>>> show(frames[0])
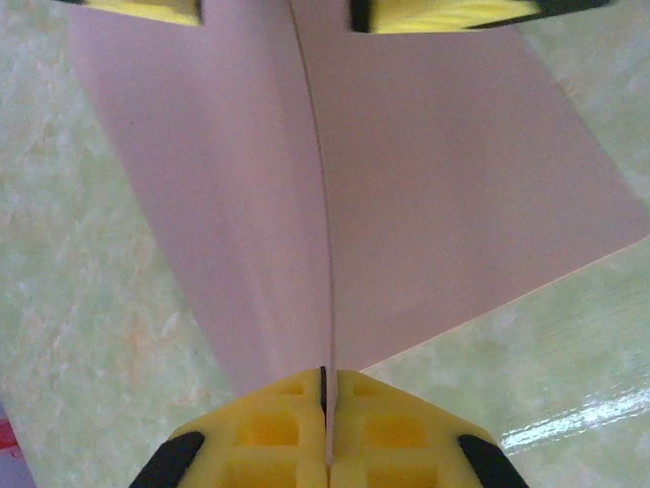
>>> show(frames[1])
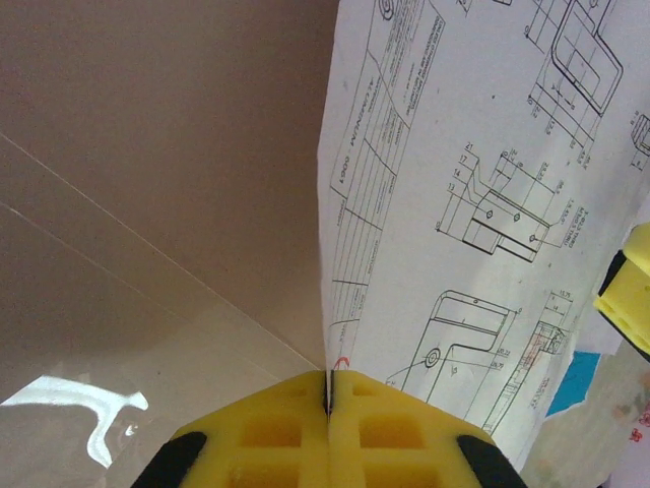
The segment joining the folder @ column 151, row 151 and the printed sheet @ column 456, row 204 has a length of 0.096 m.
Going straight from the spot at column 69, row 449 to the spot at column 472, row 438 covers 0.093 m.
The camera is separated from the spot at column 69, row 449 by 0.095 m.
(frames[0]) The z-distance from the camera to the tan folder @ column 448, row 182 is 0.204 m.
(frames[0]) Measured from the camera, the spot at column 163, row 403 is 0.323 m away.
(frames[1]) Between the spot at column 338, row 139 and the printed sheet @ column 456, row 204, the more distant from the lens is the printed sheet @ column 456, row 204.
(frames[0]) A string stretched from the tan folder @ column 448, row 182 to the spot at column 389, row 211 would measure 0.034 m.
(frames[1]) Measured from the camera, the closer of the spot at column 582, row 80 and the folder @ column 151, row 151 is the folder @ column 151, row 151.
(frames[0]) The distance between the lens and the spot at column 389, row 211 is 0.219 m.
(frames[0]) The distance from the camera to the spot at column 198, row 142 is 0.275 m.
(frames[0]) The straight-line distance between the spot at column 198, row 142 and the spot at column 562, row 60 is 0.217 m.
